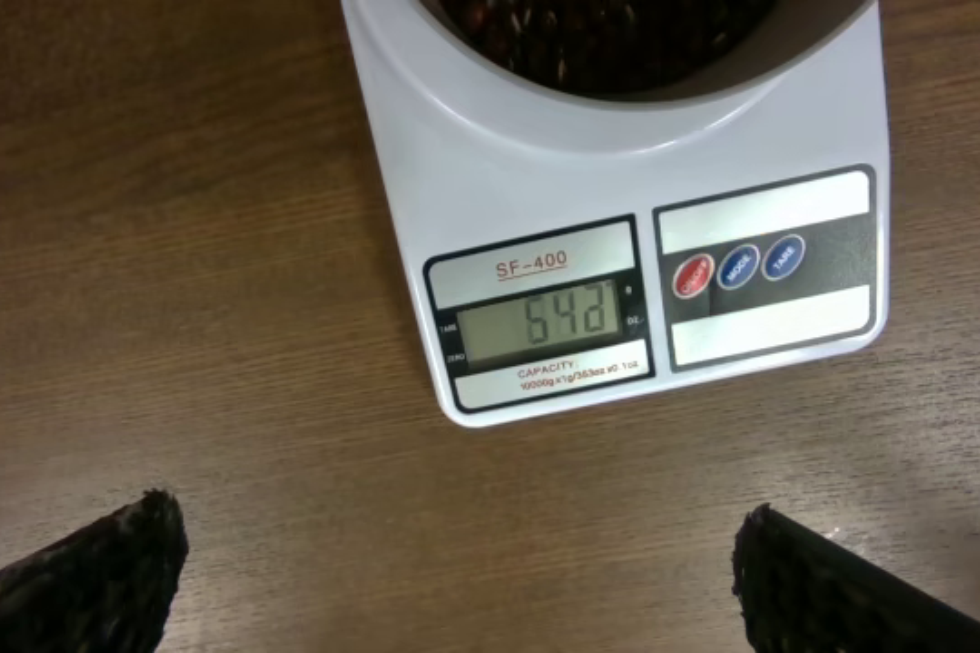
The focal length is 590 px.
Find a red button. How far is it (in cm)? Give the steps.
Pixel: (694, 274)
Opposite edges: (676, 294), (711, 258)
Size in pixels = √((711 - 676)² + (294 - 258)²) = 50 px
Real size ≈ 1.6 cm
Distance from the camera = focal length × real size / size in pixels = 590 × 1.6 / 50 = 18.9 cm
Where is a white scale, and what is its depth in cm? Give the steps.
Pixel: (645, 242)
Opposite edges: (392, 213), (888, 213)
Size in pixels = 888 - 392 = 496 px
Real size ≈ 15.5 cm
Distance from the camera = focal length × real size / size in pixels = 590 × 15.5 / 496 = 18.4 cm
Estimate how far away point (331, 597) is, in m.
0.235
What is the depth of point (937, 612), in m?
0.063
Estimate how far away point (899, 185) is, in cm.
20.1
